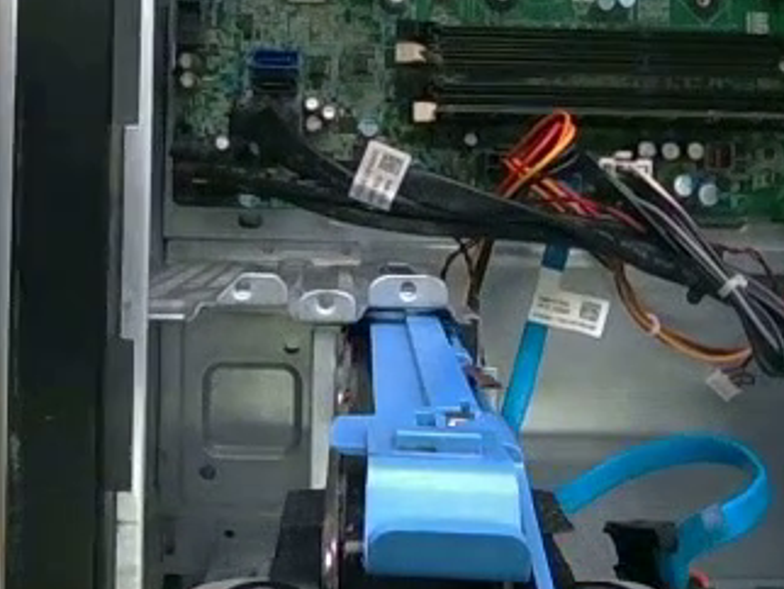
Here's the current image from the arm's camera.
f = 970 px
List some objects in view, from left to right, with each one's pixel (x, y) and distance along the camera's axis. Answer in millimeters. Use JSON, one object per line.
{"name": "orange wire", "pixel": [553, 135], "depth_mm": 290}
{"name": "orange wire", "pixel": [648, 322], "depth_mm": 345}

